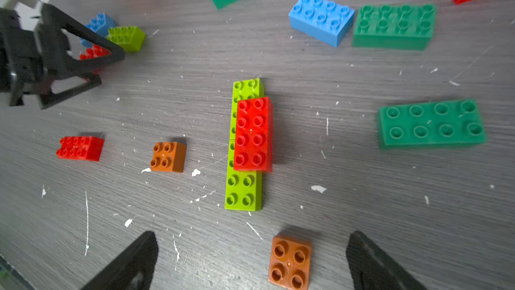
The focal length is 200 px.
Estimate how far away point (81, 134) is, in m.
0.341
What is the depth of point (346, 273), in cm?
16.4
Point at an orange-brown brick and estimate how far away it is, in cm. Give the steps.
Position in the image: (168, 160)
Edges: (153, 155), (184, 157)
Apparent size = sqrt((184 - 153)**2 + (157 - 155)**2) = 31 px
True size ~ 3.7 cm
Distance = focal length * true size / apparent size = 200 * 3.7 / 31 = 23.9 cm
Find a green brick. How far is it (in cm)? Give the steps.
Position in the image: (440, 124)
Edges: (429, 102), (433, 146)
Apparent size = sqrt((433 - 429)**2 + (146 - 102)**2) = 44 px
True size ~ 3.2 cm
Distance = focal length * true size / apparent size = 200 * 3.2 / 44 = 14.5 cm
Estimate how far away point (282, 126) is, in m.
0.220
